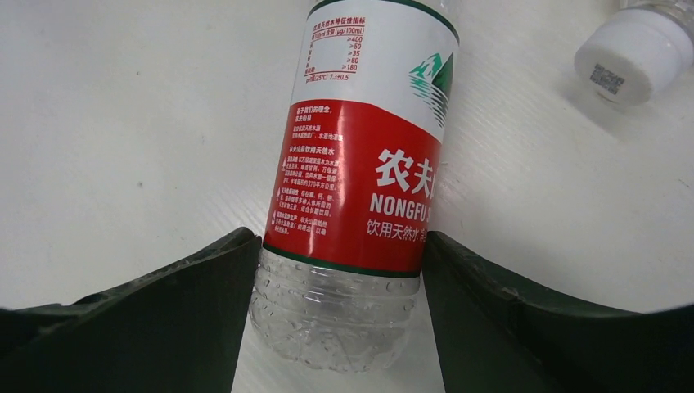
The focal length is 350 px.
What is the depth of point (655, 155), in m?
0.145
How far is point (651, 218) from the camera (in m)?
0.143
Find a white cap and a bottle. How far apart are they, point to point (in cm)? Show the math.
White cap: pixel (634, 56), depth ≈ 11.2 cm
Bottle: pixel (335, 288), depth ≈ 11.3 cm
Difference across the image ≈ 12.1 cm
Depth difference = 11.3 - 11.2 = 0.1 cm
Total distance = √(difference across the image² + depth difference²) = √(12.1² + 0.1²) = 12.1 cm
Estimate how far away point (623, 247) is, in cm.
14.5
